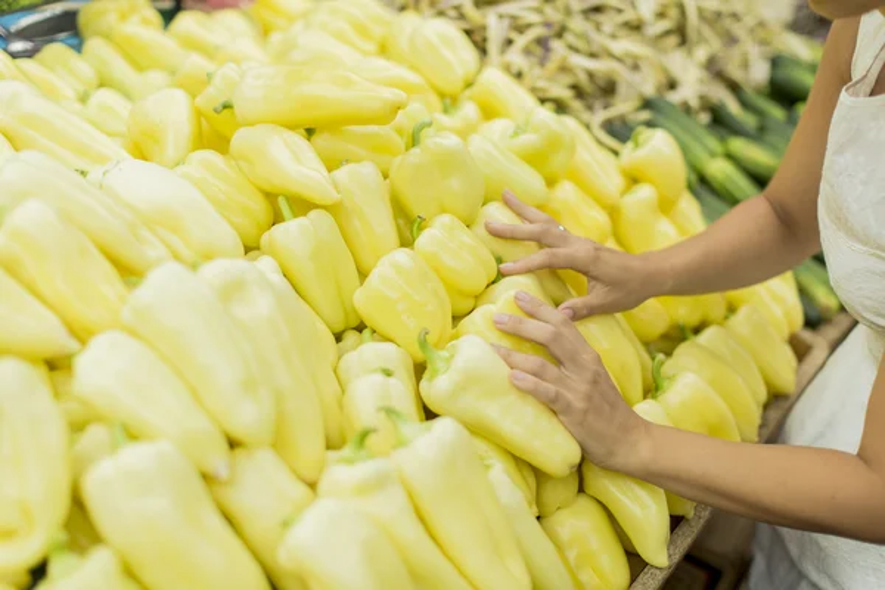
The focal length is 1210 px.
The yellow bell pepper @ <310, 363> lies at roughly sixty-nine centimetres from the camera.
